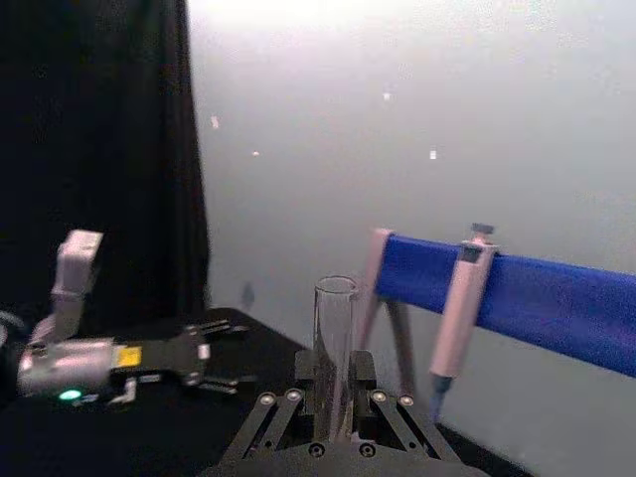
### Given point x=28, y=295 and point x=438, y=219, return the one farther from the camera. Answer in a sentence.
That would be point x=28, y=295.

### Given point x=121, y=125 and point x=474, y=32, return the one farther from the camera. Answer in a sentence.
That would be point x=121, y=125.

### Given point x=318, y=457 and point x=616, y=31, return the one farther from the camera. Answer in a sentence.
That would be point x=616, y=31.

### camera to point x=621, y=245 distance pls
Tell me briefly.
36.0 centimeters or so.

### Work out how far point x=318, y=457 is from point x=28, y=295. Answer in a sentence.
I'd say 94.4 centimeters.

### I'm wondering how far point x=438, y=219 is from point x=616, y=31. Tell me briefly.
About 25.1 centimeters.

